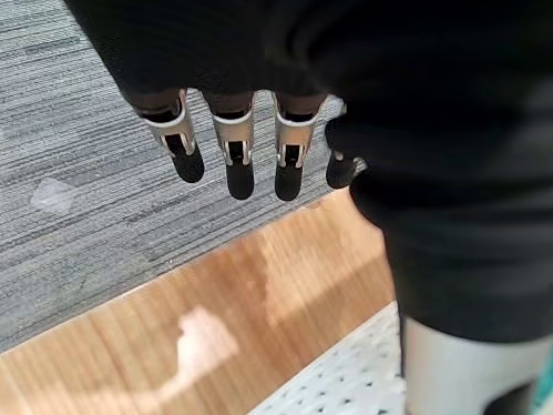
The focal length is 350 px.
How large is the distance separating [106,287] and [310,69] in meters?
0.558

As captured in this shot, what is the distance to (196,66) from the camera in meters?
0.084

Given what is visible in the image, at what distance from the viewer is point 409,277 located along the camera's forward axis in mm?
65

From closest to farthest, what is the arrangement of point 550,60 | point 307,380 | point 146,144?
point 550,60, point 307,380, point 146,144

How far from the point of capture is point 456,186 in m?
0.056

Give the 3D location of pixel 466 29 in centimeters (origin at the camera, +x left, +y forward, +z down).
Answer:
(-2.5, 4.9, -2.3)

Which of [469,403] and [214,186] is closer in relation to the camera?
[469,403]

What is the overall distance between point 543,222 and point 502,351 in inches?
0.96

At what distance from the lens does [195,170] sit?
19.6cm

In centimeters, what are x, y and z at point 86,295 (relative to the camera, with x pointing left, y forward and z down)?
(29.1, 51.8, 13.5)

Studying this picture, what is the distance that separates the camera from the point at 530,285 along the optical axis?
0.058m

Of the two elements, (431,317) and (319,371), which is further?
(319,371)

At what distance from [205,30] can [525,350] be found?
0.278 ft

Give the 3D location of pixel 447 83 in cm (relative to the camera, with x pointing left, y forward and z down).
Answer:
(-2.5, 5.3, -1.8)

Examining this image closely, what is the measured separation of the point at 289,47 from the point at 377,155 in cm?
2.5

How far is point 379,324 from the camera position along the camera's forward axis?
182 millimetres

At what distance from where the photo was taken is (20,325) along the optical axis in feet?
1.570

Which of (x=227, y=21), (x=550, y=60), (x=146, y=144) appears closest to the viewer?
(x=550, y=60)

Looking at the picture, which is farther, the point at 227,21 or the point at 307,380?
the point at 307,380

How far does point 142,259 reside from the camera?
562mm

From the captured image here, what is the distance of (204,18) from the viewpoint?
0.069 meters

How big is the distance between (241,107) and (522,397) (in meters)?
0.126

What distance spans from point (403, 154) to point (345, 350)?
0.469ft
